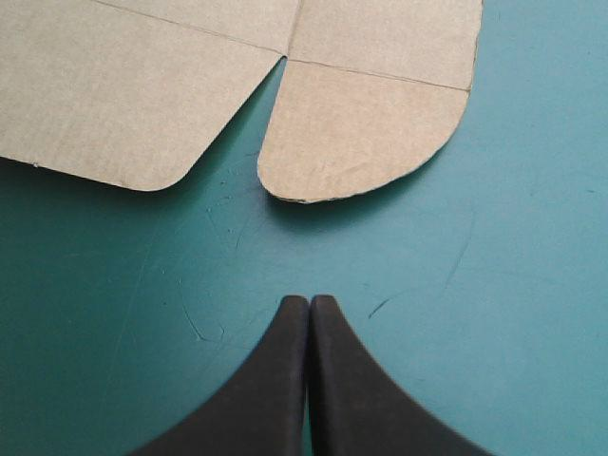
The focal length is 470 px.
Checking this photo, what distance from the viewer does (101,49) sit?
0.800ft

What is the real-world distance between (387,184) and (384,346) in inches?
2.97

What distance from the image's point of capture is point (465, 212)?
223 millimetres

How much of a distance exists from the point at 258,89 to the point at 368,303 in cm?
12.3

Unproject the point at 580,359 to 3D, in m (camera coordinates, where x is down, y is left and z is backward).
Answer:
(0.065, -0.117, -0.200)

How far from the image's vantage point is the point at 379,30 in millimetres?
254

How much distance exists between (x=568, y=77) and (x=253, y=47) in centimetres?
16.6

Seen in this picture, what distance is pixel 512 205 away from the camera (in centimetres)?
22.4

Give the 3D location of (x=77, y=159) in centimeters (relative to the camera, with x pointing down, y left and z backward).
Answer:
(-2.2, 10.5, -22.1)

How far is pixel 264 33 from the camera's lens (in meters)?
0.254

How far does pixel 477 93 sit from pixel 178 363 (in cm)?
19.5

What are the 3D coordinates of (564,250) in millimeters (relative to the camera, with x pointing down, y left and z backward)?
(20, -120, -216)

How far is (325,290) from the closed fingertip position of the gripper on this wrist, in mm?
90

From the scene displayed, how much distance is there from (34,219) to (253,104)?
0.390 feet

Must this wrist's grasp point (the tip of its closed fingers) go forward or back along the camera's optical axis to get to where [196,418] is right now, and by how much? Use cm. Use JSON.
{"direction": "back", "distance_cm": 5.5}

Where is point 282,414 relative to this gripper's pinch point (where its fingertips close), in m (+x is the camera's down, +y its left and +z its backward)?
(-0.002, 0.004, 0.053)

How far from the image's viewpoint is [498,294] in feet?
0.688

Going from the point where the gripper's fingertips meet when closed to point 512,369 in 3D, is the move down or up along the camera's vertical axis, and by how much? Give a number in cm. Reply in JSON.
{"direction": "down", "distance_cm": 3.6}

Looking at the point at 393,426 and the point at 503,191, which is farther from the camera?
the point at 503,191

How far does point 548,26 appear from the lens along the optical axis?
260mm

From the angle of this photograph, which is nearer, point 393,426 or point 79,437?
point 393,426

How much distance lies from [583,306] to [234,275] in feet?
0.509

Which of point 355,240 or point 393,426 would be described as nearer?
point 393,426

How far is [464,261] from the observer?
215 millimetres

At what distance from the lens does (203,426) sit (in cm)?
6.5
